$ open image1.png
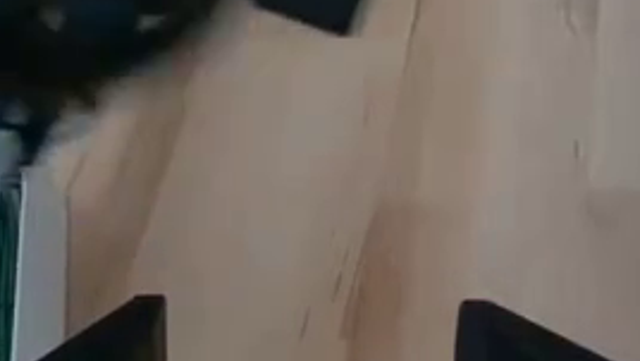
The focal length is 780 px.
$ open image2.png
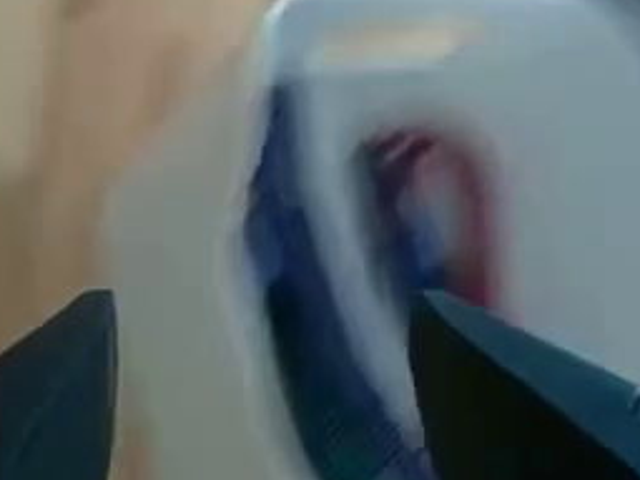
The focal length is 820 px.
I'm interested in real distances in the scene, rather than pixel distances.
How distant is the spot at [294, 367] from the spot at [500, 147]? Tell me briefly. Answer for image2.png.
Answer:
Looks like 12 cm.
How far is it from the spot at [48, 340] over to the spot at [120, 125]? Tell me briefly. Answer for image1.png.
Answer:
~13 cm
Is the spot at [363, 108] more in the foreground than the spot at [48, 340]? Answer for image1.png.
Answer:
No
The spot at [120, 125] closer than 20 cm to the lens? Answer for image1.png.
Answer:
No
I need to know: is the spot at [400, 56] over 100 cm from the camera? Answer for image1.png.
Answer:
No
